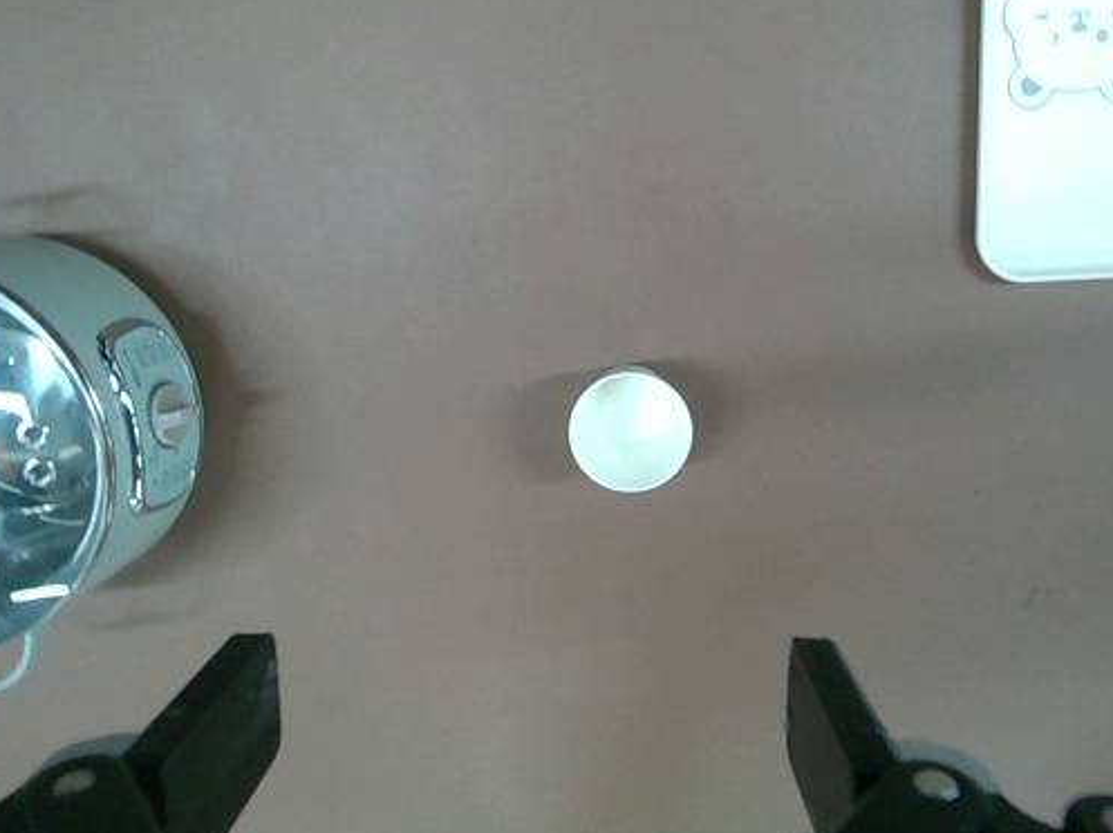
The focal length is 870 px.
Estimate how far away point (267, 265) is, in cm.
61.1
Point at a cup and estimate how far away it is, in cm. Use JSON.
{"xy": [632, 426], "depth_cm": 54.6}
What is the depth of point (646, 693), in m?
0.664
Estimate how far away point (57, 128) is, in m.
0.596
